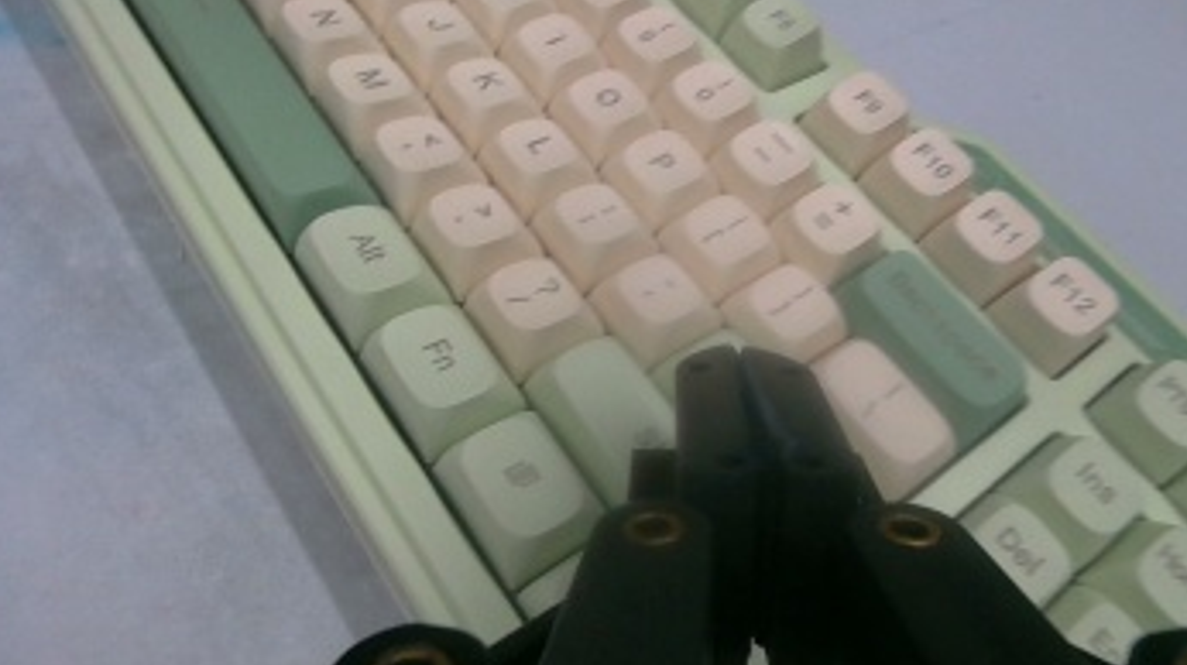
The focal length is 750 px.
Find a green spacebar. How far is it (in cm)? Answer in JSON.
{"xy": [283, 149], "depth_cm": 12.8}
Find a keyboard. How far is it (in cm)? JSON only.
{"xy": [526, 186], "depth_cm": 13.5}
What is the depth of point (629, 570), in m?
0.066
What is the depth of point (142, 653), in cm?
11.0
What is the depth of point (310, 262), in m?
0.122
